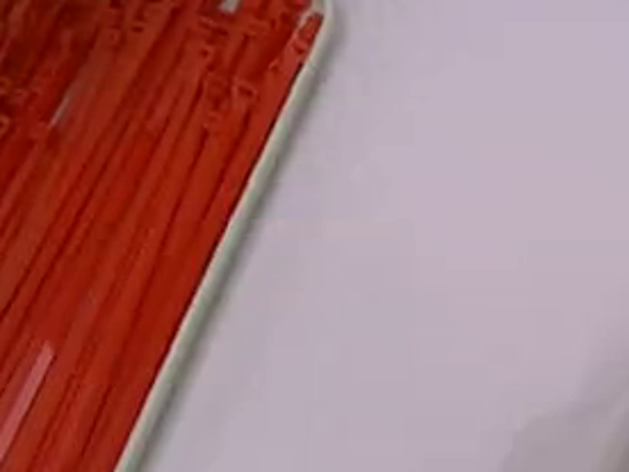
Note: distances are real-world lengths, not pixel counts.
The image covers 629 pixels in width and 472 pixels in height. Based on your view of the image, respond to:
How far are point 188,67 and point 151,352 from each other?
127 mm

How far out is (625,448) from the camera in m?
0.283

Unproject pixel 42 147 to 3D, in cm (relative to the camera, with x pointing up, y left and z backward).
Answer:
(3.6, 11.3, -40.7)

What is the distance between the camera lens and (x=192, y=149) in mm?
380

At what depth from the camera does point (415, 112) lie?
0.369 meters

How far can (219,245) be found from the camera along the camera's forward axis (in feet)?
1.165

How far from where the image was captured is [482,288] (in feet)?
1.070

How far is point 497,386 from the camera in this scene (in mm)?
308

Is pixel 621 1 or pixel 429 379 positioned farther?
pixel 621 1

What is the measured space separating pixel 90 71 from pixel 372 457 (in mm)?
216

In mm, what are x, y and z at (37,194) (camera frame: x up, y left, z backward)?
(16, 113, -395)

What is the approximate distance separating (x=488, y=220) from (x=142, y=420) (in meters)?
0.148

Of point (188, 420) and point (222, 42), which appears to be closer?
point (188, 420)

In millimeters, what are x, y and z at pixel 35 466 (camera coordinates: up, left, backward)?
(-85, 102, -340)

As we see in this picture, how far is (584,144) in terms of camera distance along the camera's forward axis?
13.37 inches

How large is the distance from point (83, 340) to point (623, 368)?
7.99 inches

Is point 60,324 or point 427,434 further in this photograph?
point 60,324

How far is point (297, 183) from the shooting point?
0.371 meters

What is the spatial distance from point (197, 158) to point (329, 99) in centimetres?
6.0

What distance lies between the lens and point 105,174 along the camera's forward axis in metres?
0.389

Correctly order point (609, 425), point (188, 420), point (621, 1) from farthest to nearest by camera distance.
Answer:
point (621, 1) → point (188, 420) → point (609, 425)

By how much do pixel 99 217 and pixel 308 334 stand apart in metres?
0.104

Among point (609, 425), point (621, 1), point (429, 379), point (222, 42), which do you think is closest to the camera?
point (609, 425)
